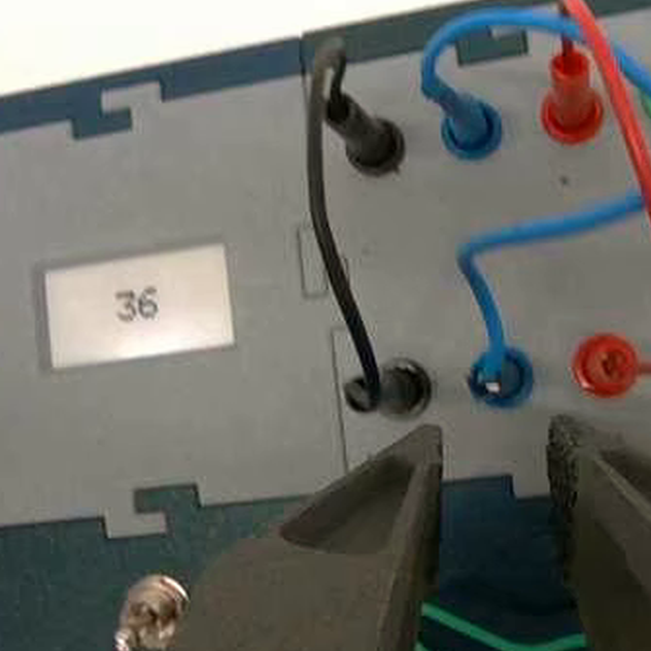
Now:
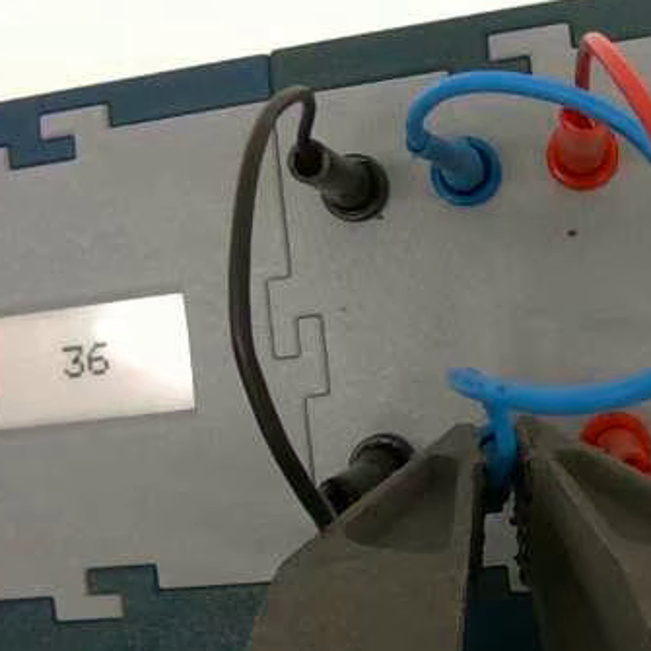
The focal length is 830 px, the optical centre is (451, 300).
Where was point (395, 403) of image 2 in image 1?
[411, 331]
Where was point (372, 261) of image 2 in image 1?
[389, 209]
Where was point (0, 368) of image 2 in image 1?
[61, 313]
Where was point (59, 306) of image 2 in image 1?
[113, 257]
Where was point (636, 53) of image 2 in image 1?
[616, 24]
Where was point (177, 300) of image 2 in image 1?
[218, 249]
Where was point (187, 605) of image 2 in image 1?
[224, 519]
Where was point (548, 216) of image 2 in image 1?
[543, 167]
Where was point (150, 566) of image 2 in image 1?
[192, 486]
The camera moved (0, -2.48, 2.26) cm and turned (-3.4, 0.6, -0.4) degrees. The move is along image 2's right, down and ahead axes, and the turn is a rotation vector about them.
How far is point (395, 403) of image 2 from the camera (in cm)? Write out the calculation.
In image 1: (411, 331)
Lens distortion: small
With the camera's turn undone = (411, 331) rotated by (3.4, -0.6, 0.4) degrees = (402, 281)
Disparity in y = 281 - 403 = -122 px
Pixels from centre = 281 - 300 = -19 px
Depth = (focal length × move down - pixels from centre × move ahead) / disparity = (830 × (-2.48) - (-19) × 2.26) / (-122) = (-2058.4 - (-42.94)) / (-122) = -2015.46 / (-122) = 16.5 cm
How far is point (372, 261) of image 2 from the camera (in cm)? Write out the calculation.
In image 1: (389, 209)
Lens distortion: small
With the camera's turn undone = (389, 209) rotated by (3.4, -0.6, 0.4) degrees = (381, 158)
Disparity in y = 158 - 261 = -103 px
Pixels from centre = 158 - 300 = -142 px
Depth = (focal length × move down - pixels from centre × move ahead) / disparity = (830 × (-2.48) - (-142) × 2.26) / (-103) = (-2058.4 - (-320.92)) / (-103) = -1737.48 / (-103) = 16.9 cm
